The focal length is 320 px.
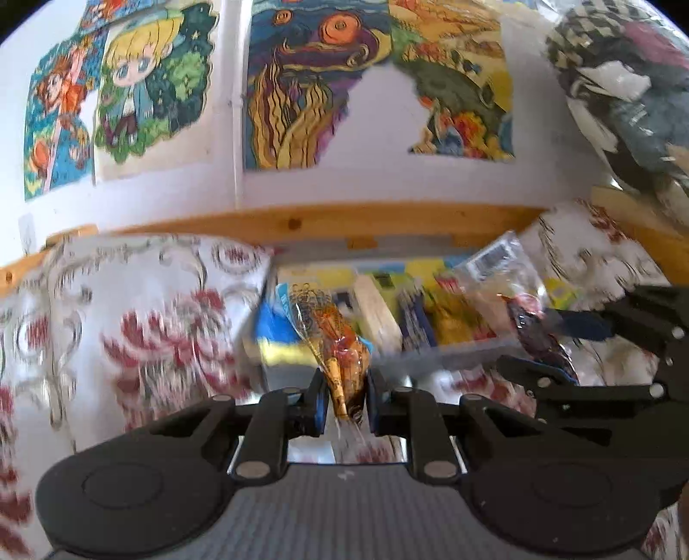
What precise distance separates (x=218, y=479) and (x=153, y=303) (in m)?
0.300

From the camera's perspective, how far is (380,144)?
20.44 inches

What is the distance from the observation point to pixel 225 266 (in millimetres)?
369

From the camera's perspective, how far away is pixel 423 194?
22.08 inches

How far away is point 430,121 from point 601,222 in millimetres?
353

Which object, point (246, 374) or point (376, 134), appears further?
point (376, 134)

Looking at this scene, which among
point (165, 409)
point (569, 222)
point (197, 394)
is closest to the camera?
point (165, 409)

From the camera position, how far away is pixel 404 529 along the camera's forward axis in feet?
0.141

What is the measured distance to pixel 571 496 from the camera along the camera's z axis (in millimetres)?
41

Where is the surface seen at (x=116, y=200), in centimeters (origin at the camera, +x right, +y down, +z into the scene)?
(-43.7, -18.7, 46.8)

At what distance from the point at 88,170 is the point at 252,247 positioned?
1.353 feet

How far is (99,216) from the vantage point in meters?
0.469

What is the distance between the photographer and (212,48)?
0.404 m

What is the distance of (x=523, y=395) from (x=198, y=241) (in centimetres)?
41.8

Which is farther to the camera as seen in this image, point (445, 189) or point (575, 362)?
point (445, 189)

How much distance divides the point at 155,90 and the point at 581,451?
2.243 ft

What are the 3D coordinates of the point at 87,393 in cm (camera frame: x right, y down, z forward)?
(-20.9, 7.6, 18.4)

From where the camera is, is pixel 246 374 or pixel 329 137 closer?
pixel 246 374

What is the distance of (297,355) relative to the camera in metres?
0.281

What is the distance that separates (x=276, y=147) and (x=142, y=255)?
0.296 m

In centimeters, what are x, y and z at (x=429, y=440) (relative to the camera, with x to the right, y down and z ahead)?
(2.0, 3.4, 7.0)

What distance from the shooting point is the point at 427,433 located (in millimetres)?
74

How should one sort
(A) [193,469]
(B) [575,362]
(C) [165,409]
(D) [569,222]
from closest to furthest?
1. (A) [193,469]
2. (C) [165,409]
3. (B) [575,362]
4. (D) [569,222]
